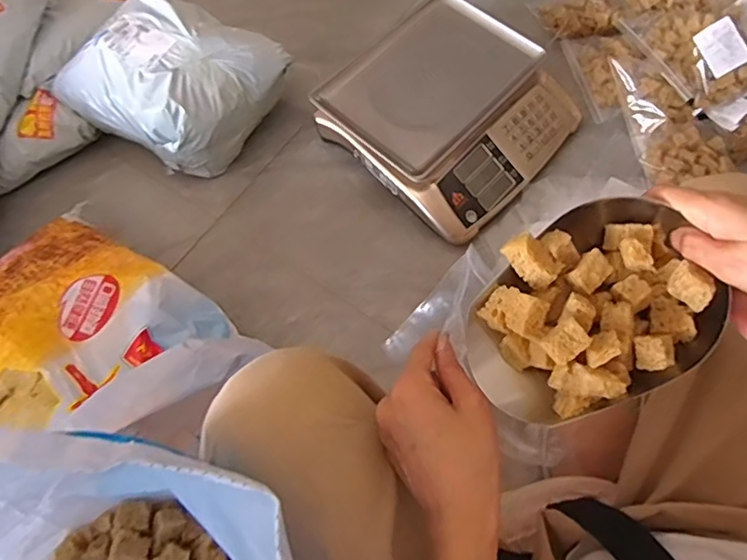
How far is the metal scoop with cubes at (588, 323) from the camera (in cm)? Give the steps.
Edges: (482, 327), (682, 221)
Actual span ~ 14.5 cm
Span in the image = sqrt((682 - 482)**2 + (327 - 221)**2) = 226 px
Focal length ~ 570 px
Distance from the camera = focal length * actual span / span in the image = 570 * 14.5 / 226 = 36.6 cm
